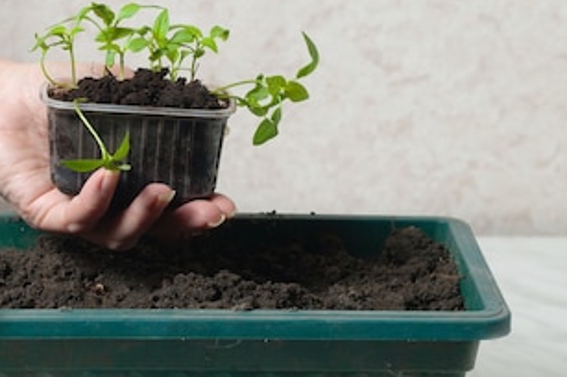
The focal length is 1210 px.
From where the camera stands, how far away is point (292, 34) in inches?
57.5

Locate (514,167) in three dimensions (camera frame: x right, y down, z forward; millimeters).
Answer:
(288, -26, 1551)

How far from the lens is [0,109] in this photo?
101cm

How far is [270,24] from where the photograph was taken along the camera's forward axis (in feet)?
4.77

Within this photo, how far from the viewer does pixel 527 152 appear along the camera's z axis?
1545mm

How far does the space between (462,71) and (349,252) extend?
0.52 m

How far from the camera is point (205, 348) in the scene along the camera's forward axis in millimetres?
822

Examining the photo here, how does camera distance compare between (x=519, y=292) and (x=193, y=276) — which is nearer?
(x=193, y=276)

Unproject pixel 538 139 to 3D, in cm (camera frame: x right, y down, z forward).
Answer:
(31, -6, 154)

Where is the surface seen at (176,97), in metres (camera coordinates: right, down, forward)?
(-0.08, -0.07, 0.88)

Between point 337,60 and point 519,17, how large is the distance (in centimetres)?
22

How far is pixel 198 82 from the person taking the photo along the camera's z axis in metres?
0.92

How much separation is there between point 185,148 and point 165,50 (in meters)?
0.09

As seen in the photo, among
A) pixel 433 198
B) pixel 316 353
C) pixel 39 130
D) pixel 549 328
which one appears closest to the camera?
pixel 316 353

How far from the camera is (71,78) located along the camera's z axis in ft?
3.29

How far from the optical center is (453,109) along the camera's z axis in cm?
152

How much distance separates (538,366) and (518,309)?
0.14 meters

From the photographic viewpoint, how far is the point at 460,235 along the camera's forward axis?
100 cm

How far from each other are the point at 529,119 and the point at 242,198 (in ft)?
1.20

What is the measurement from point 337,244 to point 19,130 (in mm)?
285

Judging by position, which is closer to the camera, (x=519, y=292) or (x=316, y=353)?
(x=316, y=353)

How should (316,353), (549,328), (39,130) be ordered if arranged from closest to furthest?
1. (316,353)
2. (39,130)
3. (549,328)
